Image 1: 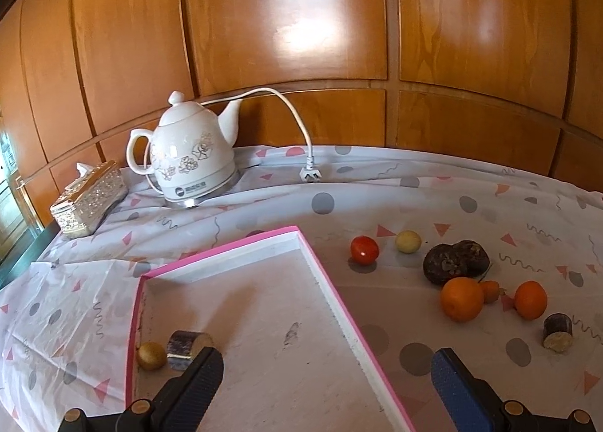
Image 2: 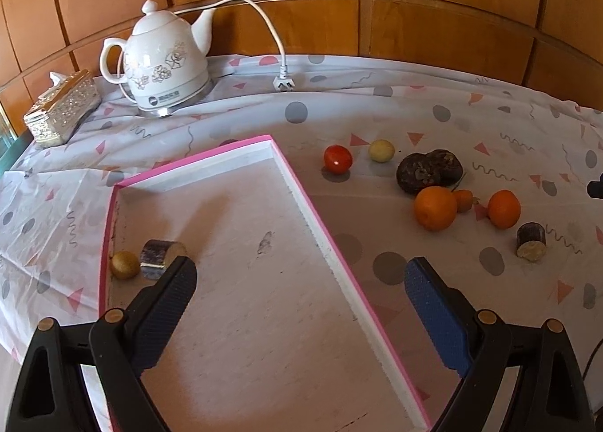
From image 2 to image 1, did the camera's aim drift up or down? up
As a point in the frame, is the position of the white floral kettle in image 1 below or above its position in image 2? below
